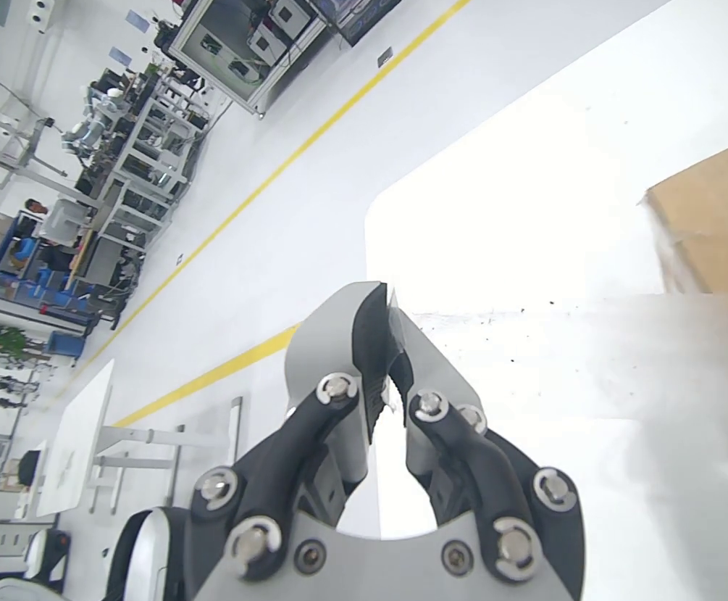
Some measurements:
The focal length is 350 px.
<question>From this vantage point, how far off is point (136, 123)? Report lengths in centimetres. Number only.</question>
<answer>407.7</answer>
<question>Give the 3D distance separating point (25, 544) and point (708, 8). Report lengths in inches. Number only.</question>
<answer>191.4</answer>
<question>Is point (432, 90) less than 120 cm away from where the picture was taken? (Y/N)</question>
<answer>N</answer>
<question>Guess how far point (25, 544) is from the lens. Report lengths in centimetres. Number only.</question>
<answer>283.0</answer>
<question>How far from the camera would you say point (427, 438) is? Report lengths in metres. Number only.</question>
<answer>0.084</answer>
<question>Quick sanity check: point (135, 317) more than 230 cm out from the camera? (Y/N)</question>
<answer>Y</answer>
